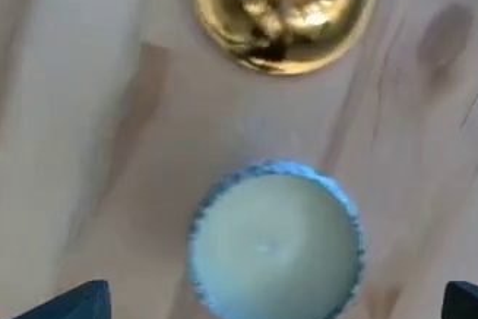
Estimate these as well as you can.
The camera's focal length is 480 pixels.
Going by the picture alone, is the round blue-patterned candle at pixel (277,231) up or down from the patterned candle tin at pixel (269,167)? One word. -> down
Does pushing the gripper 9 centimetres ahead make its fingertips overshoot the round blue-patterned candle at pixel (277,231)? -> yes
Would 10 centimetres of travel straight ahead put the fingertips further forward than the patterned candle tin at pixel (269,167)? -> yes
